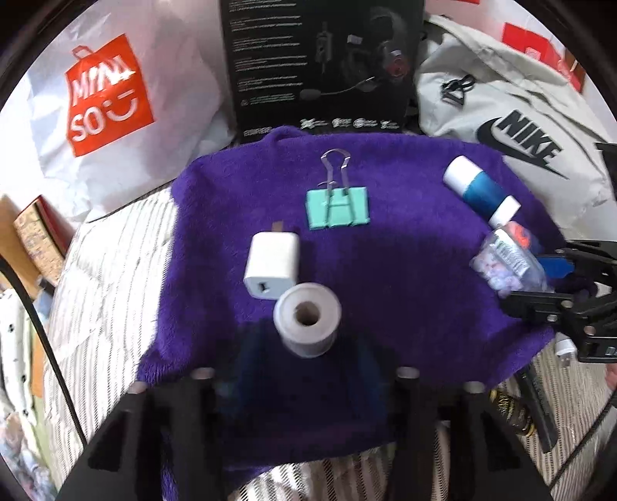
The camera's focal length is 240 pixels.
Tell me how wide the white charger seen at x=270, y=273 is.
~2.7 centimetres
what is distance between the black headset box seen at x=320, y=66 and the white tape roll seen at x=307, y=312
~23.5 centimetres
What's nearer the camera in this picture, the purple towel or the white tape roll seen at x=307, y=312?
the white tape roll
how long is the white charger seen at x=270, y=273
~3.8 centimetres
